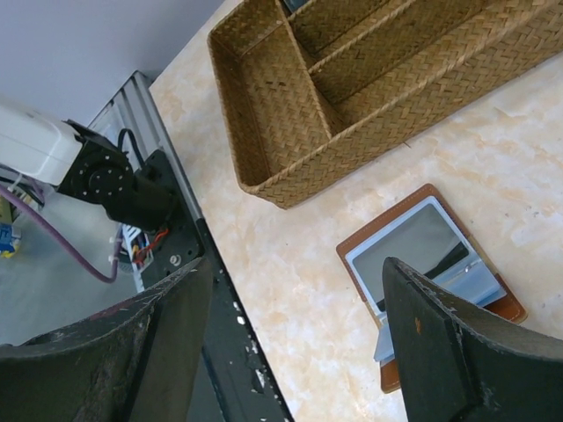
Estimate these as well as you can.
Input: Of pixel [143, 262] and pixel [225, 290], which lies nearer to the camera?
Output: pixel [225, 290]
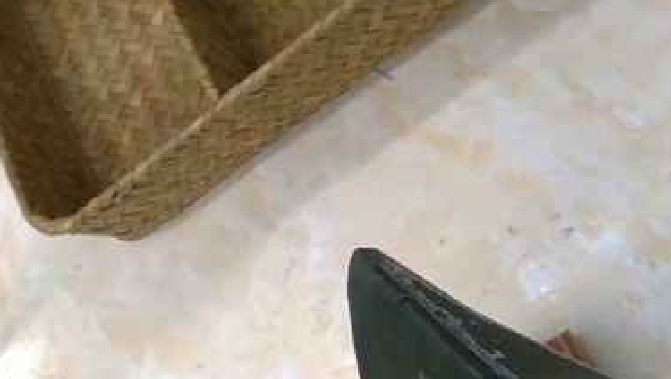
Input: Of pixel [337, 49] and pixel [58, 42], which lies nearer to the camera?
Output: pixel [337, 49]
